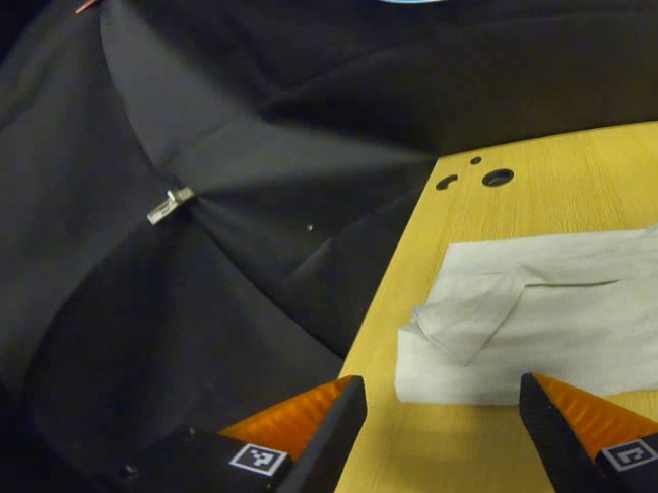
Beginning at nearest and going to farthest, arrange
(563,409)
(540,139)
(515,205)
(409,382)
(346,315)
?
(563,409)
(409,382)
(515,205)
(540,139)
(346,315)

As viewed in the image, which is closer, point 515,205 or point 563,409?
point 563,409

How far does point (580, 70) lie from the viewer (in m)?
0.338

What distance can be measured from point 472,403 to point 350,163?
54.8cm

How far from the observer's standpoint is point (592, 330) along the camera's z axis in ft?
0.630

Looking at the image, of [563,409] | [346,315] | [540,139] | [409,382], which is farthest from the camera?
[346,315]

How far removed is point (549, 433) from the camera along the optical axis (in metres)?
0.079

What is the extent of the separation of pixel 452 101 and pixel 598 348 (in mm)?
515

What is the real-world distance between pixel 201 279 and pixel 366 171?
40.6 cm

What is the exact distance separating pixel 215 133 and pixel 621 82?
0.756 metres

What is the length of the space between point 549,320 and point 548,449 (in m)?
0.193

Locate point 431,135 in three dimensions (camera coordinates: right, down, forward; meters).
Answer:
(0.187, -0.247, 0.574)

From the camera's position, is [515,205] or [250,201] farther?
[250,201]

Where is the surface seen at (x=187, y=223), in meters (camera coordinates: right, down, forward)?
(-0.280, -0.045, 0.588)

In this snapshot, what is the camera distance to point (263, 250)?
69.0 centimetres

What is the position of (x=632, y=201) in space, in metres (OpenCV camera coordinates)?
(0.364, -0.063, 0.266)

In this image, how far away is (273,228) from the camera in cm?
67.8

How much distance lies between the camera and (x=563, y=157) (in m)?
0.419

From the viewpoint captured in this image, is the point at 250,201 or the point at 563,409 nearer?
the point at 563,409

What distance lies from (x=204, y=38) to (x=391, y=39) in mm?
376

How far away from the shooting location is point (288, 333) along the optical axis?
0.707 m

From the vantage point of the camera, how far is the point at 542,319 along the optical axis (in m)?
0.233

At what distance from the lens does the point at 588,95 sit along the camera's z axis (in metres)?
0.371
